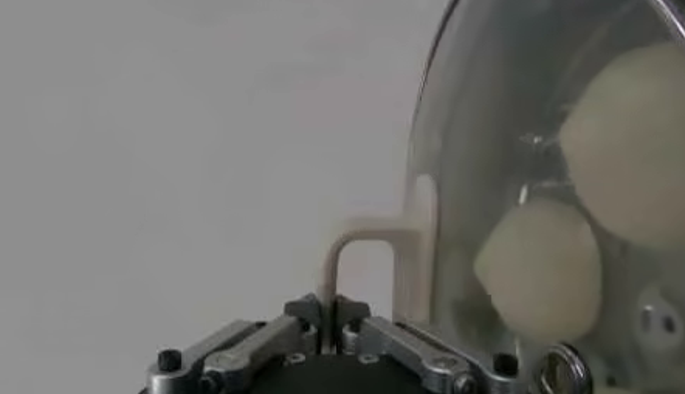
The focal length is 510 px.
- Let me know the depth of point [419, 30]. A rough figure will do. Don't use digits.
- Five hundred eight millimetres.
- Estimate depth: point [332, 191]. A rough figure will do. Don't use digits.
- Five hundred twelve millimetres.
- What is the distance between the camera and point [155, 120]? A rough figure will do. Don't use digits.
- Four hundred eighty-four millimetres.
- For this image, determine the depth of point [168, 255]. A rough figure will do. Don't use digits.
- Four hundred ninety-seven millimetres.
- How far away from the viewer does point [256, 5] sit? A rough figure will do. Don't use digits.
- Four hundred eighty-seven millimetres.
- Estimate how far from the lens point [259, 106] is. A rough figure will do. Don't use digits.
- Four hundred ninety-six millimetres.
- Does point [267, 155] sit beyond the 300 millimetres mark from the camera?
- Yep.
